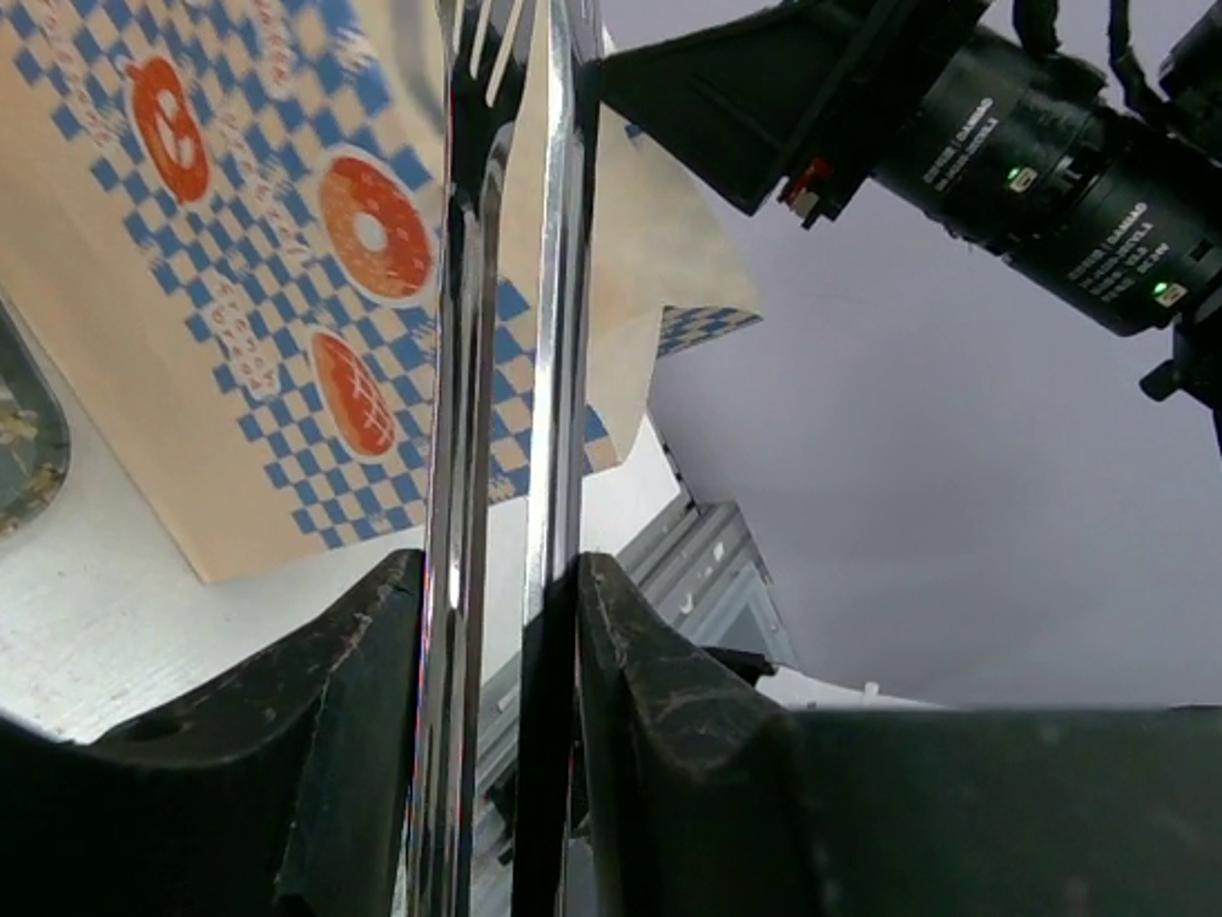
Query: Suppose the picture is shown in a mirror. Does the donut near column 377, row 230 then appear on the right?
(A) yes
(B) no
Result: A
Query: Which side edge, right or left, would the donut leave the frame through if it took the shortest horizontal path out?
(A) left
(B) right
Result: A
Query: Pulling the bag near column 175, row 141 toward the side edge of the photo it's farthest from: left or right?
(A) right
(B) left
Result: A
